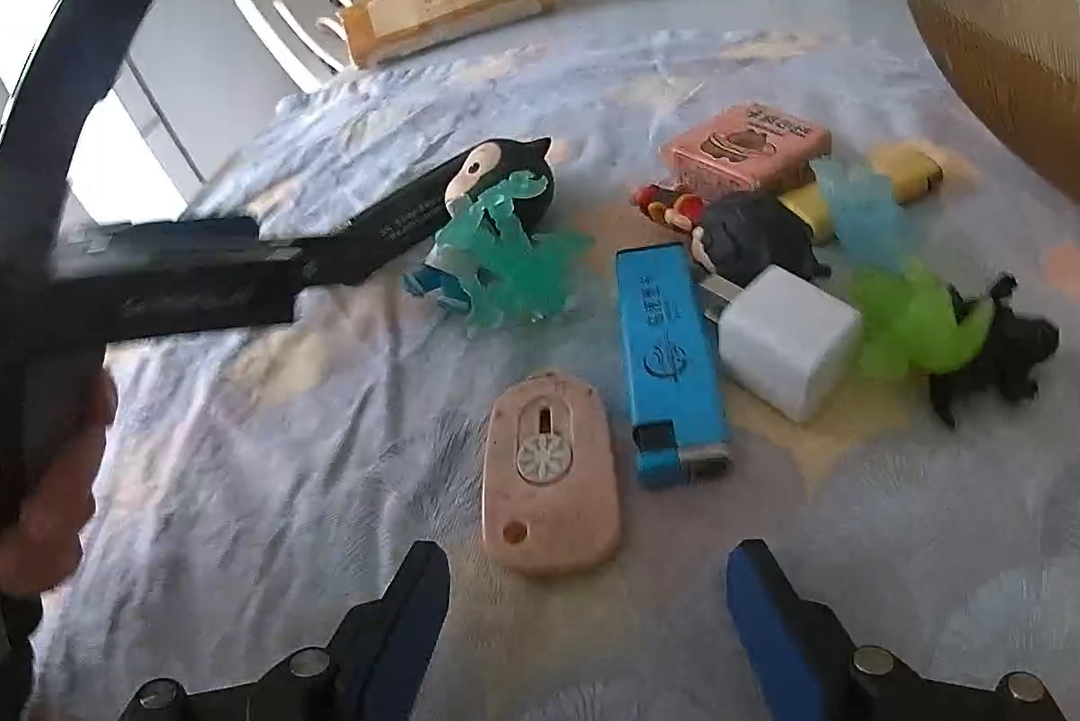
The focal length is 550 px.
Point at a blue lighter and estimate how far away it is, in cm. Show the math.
Location: (670, 356)
Edge pixels: (624, 371), (717, 358)
Size in pixels = sqrt((717 - 624)^2 + (371 - 358)^2) = 94 px
Physical size: about 2.5 cm
Depth = focal length * physical size / size in pixels = 550 * 2.5 / 94 = 14.6 cm
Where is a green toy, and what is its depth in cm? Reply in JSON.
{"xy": [917, 320], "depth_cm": 11.8}
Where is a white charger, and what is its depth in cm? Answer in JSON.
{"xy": [788, 338], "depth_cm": 12.3}
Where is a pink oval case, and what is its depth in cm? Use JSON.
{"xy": [552, 472], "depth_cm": 13.4}
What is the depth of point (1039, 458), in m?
0.114
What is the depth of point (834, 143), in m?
0.208
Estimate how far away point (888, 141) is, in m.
0.203
